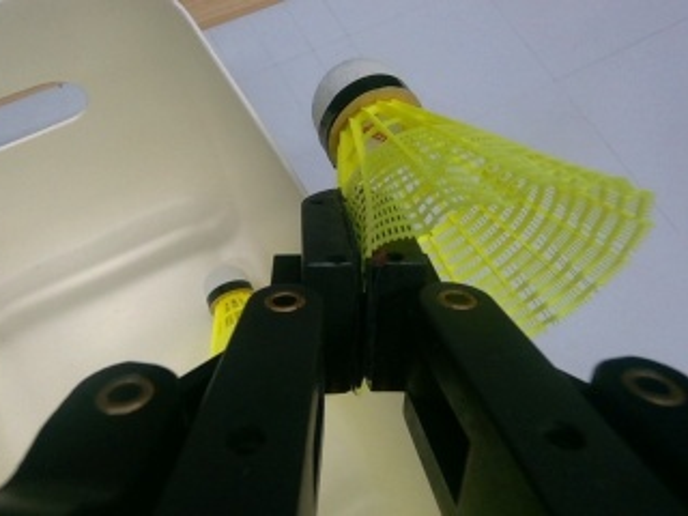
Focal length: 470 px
1. I'm trying to tell which is farther from the camera, the spot at pixel 510,78 or the bin at 80,216. Use a full sentence.
As for the spot at pixel 510,78 and the bin at 80,216, the farther away is the spot at pixel 510,78.
2. Does the spot at pixel 72,39 or the spot at pixel 84,282 sit farther from the camera? Use a full sentence.
Comparing the spot at pixel 84,282 and the spot at pixel 72,39, the more distant object is the spot at pixel 84,282.
3. Could you estimate how far the spot at pixel 241,207 is from the camera, in centimetres? Roughly is fine. Use a full sentence.
Judging by eye, the spot at pixel 241,207 is 29 centimeters from the camera.
4. Please tell me the depth of the spot at pixel 643,41 as seen from the camera. In centimetres, please. Roughly is fine. Use a full sentence.
Measured from the camera, the spot at pixel 643,41 is 37 centimeters away.
